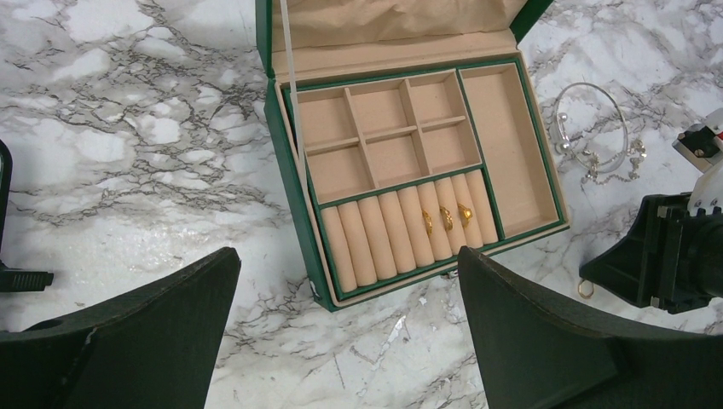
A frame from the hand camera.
Say left or right: where is the gripper relative to the box lid @ column 402, row 21 in the picture?
Answer: left
As the picture shows it, must the green jewelry box @ column 432, row 181 be moved right or left so that it lines up with the unmoving gripper?
Answer: left
In image coordinates, must the box lid @ column 402, row 21 move up or down to reach the green jewelry box @ column 432, row 181?
Answer: down
